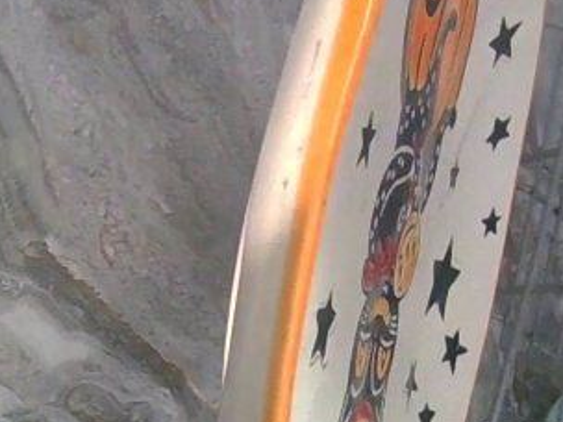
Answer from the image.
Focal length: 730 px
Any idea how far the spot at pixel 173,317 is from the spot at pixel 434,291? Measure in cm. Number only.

10.7

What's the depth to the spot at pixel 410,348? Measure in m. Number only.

0.208

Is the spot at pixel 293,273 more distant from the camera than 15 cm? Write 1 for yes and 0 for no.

0

